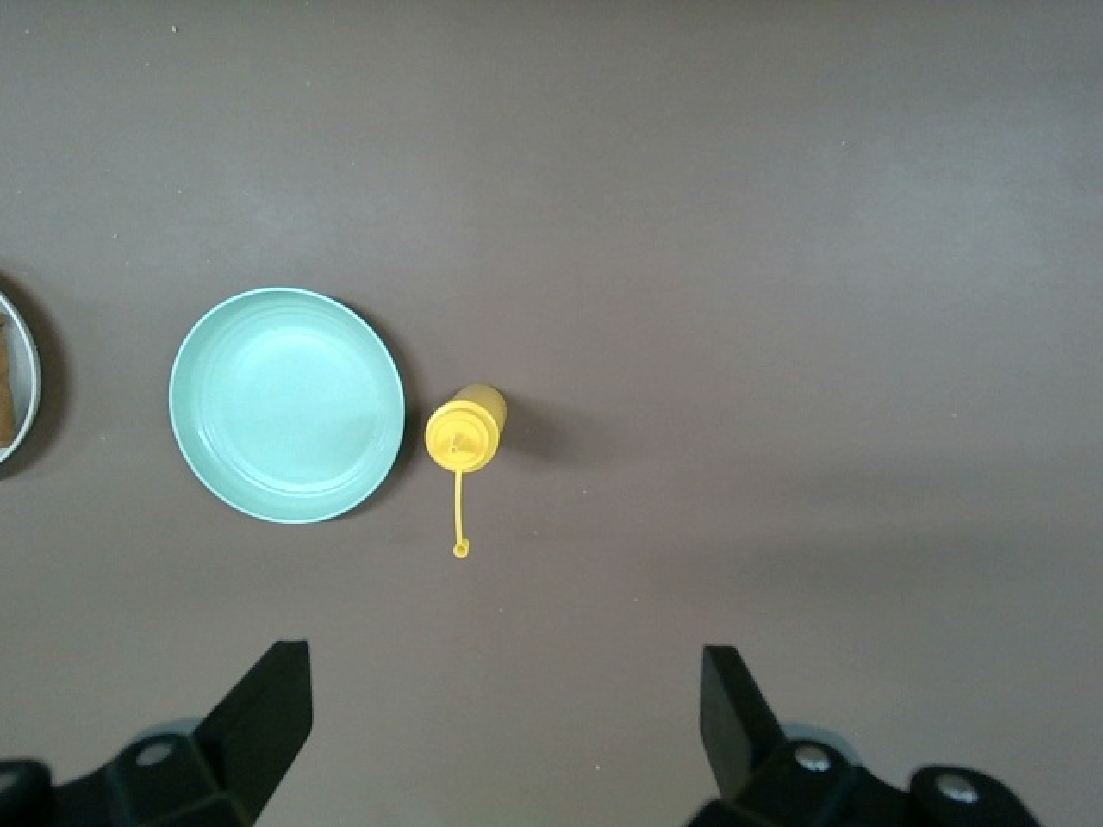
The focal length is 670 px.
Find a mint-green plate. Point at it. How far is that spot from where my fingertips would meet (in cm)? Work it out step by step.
Where the fingertips would meet: at (512, 659), depth ≈ 16.4 cm
Mint-green plate: at (285, 388), depth ≈ 56.9 cm
Forward = object depth − fingertip depth = 56.9 − 16.4 = 40.5 cm
Right of the fingertips ≈ -22.1 cm
Down from the fingertips ≈ -8.4 cm
Straight-line distance = √(forward² + right² + down²) = √(40.5² + (-22.1)² + (-8.4)²) = 46.9 cm
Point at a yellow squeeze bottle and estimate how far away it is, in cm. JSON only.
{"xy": [466, 426], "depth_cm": 42.3}
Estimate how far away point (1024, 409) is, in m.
0.559
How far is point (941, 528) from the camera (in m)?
0.578
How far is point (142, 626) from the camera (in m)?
0.617
